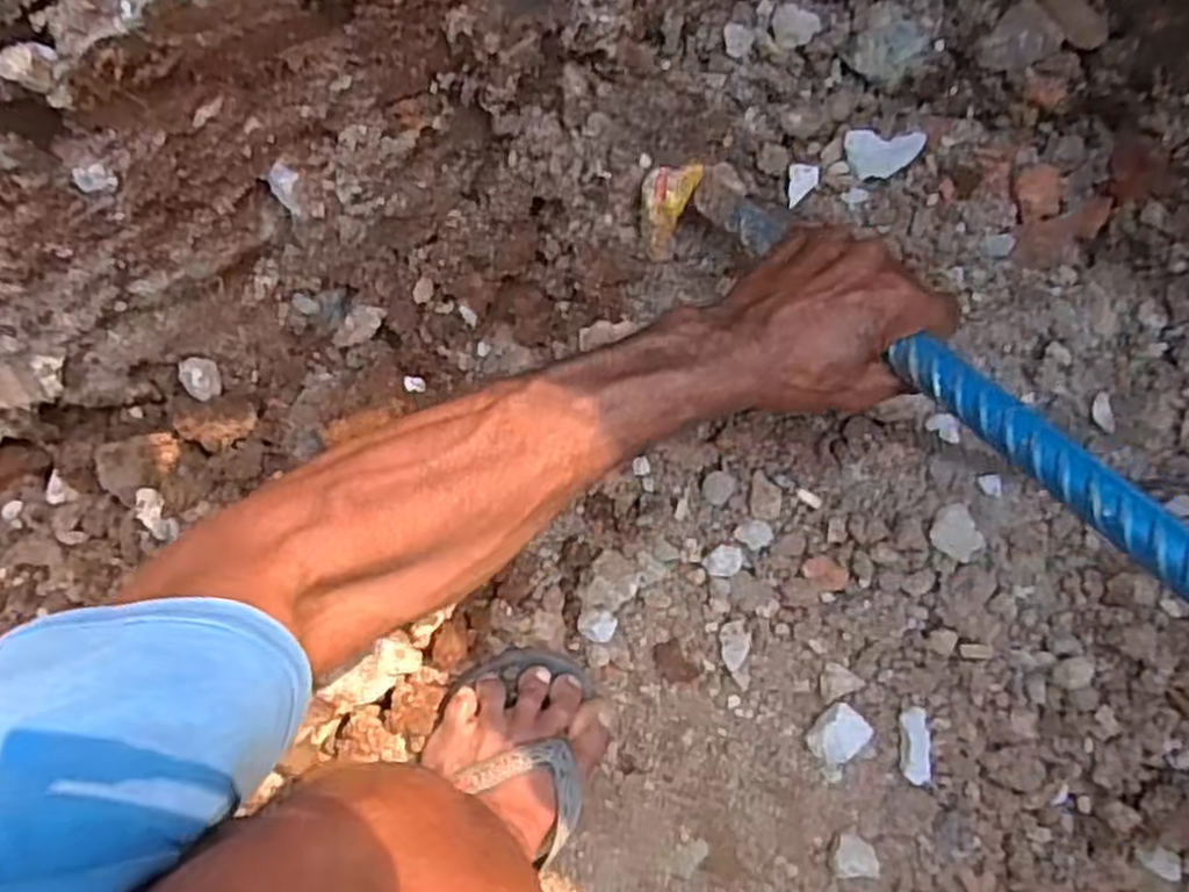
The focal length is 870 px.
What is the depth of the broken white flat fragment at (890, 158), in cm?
53.3
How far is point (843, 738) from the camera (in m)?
0.550
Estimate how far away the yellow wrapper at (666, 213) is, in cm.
53.4
